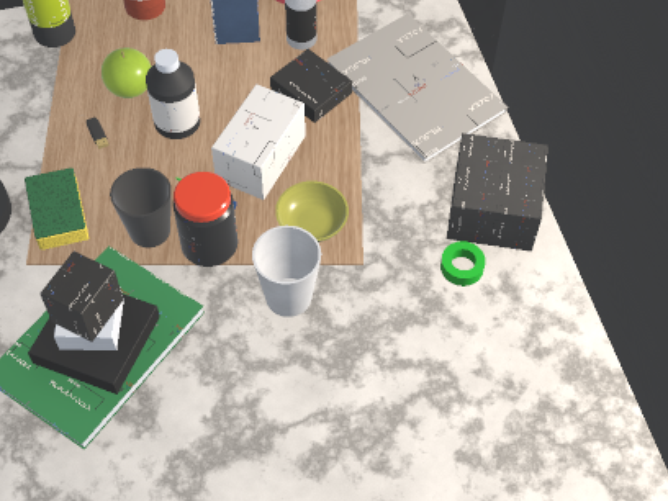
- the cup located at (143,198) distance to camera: 1.4 m
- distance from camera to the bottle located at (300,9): 1.6 m
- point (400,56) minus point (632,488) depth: 0.3 m
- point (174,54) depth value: 1.4 m
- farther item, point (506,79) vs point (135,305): point (506,79)
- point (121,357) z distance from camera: 1.3 m
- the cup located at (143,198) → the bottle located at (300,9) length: 0.4 m
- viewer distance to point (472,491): 1.3 m
